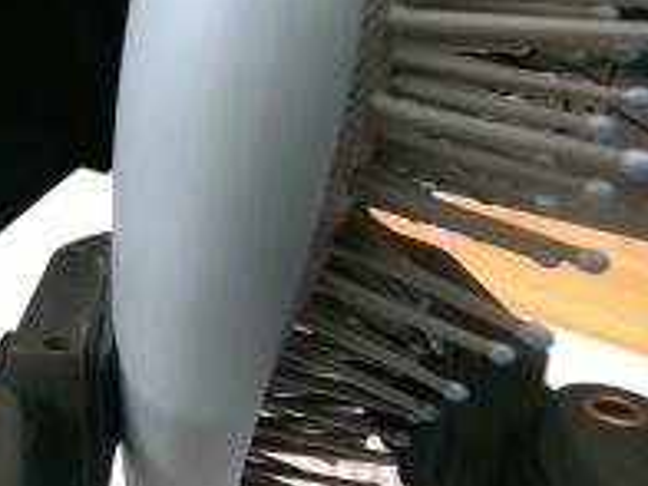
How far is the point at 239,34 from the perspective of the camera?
5.4 centimetres

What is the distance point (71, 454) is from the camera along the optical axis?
7.4 centimetres

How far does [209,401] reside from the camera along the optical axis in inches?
2.89

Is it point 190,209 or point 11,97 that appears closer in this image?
point 190,209

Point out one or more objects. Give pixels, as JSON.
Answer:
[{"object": "bristles", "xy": [517, 77]}]

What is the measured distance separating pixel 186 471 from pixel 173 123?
0.043 metres

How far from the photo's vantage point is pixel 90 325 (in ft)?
0.254

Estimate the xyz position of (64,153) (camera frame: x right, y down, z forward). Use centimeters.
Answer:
(-50.5, -17.6, 134.5)

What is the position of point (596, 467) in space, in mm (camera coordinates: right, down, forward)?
(24, 20, 68)

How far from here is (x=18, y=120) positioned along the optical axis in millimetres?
1237

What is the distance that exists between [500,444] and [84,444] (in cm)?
4.6

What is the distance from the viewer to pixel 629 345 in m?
0.398

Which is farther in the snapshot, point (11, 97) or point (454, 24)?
point (11, 97)

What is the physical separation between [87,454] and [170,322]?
0.067 feet

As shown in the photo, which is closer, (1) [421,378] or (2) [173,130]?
(2) [173,130]

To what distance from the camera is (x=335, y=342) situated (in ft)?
0.293

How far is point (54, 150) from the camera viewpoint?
1.323 m

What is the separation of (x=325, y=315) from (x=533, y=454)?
1.04 inches
